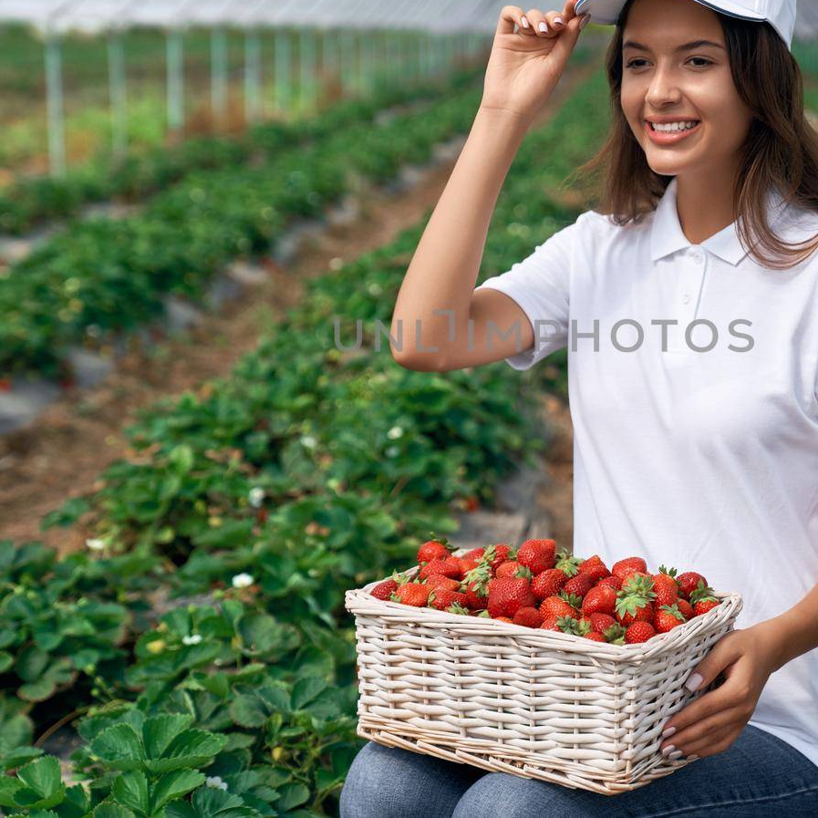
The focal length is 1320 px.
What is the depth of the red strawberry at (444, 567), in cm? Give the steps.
Edges: (420, 567), (464, 569)
Real size ~ 5.5 cm
Size in pixels = sqrt((464 - 420)**2 + (569 - 567)**2) = 44 px
Depth = focal length * real size / size in pixels = 1320 * 5.5 / 44 = 165.0 cm
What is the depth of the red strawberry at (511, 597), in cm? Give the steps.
Edges: (487, 597), (534, 597)
Real size ~ 5.5 cm
Size in pixels = 534 - 487 = 47 px
Depth = focal length * real size / size in pixels = 1320 * 5.5 / 47 = 154.5 cm
